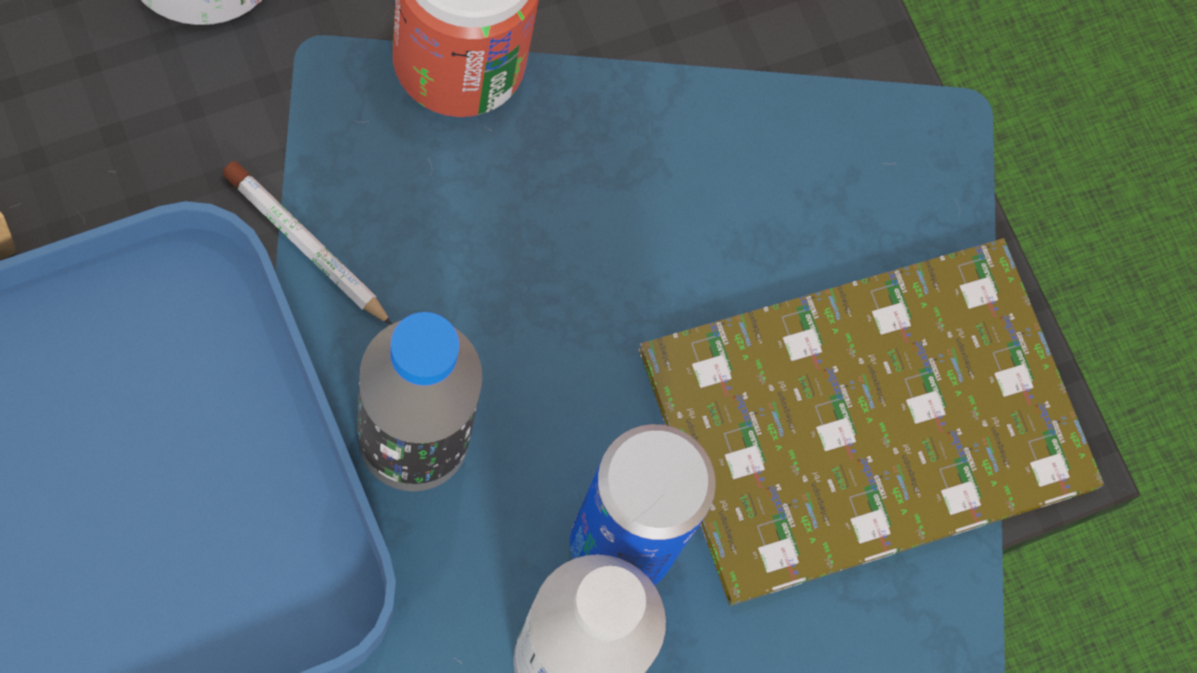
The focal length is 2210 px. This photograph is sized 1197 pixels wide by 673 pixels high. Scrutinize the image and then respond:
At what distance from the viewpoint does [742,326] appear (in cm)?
114.7

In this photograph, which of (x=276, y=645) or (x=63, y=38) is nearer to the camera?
(x=276, y=645)

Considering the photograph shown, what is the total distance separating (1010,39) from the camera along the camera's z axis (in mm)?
2066

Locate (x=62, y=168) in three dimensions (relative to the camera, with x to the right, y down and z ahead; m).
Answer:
(-0.277, -0.087, 1.142)

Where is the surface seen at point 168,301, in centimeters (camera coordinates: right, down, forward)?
(-21.8, -1.8, 112.3)

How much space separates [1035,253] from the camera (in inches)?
78.79

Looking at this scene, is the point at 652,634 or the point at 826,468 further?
the point at 826,468

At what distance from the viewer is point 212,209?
111.2cm

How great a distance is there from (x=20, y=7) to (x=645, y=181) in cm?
34.3

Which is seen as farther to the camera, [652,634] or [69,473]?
[69,473]

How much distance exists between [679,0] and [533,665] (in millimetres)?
396

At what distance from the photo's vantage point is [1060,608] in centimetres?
190.0

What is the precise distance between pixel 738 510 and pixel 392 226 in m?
0.233

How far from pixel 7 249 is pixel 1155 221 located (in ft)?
4.001

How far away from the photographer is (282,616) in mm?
1080

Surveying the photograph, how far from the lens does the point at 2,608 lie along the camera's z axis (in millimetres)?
1065

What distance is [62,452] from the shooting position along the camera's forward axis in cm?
109.2
